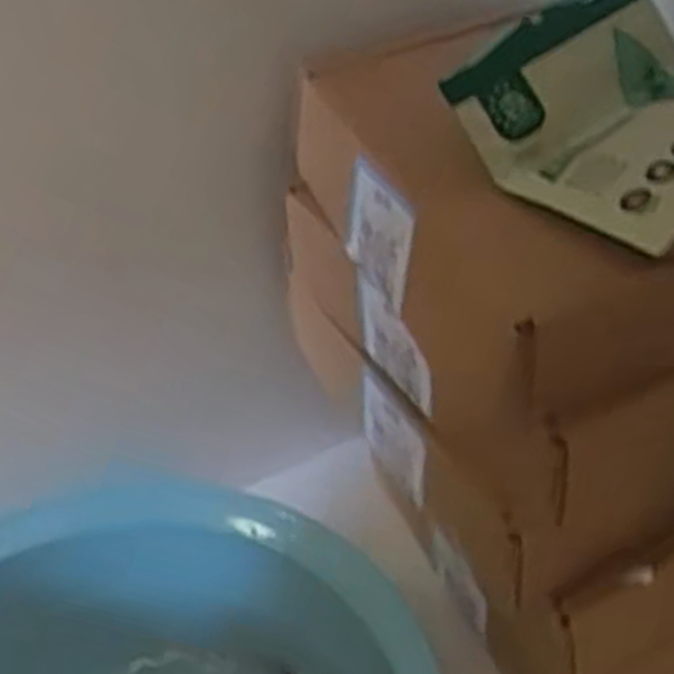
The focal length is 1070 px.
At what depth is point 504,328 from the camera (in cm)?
37.2

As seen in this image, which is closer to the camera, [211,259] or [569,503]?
[569,503]

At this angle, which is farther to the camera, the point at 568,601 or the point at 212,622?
the point at 212,622

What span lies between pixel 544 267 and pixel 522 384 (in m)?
0.043

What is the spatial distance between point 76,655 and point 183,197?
0.975ft

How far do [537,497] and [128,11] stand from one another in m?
0.329

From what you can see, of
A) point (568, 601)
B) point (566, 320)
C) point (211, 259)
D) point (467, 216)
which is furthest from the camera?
point (211, 259)

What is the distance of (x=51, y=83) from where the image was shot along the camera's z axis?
628 millimetres

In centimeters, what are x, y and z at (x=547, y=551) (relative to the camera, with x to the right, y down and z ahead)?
(8.2, 8.3, 42.2)

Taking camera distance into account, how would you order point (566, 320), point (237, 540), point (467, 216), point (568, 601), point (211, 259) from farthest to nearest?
1. point (211, 259)
2. point (237, 540)
3. point (568, 601)
4. point (467, 216)
5. point (566, 320)

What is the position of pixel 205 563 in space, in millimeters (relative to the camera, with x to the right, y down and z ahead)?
(-62, 108, 521)

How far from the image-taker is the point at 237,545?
509 mm

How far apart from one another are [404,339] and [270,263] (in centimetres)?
25.8

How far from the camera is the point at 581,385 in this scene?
37.7 centimetres

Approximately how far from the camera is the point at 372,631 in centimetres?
45.8

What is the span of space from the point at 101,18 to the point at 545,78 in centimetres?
26.1

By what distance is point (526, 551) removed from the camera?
42.0 cm

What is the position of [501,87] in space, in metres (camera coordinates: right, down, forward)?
(0.066, -0.100, 0.424)

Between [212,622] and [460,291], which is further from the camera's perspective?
[212,622]

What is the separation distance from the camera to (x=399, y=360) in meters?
0.466

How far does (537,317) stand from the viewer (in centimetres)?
36.1

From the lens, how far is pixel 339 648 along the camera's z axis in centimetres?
48.8

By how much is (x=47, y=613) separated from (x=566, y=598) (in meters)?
0.258
